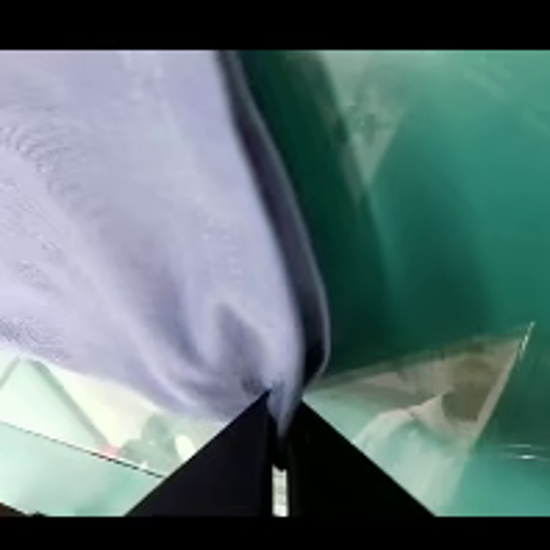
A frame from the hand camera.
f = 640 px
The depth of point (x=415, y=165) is 14.0 cm.
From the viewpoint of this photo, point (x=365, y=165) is 14.4 cm away.
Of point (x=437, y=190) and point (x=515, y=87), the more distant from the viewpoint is point (x=437, y=190).
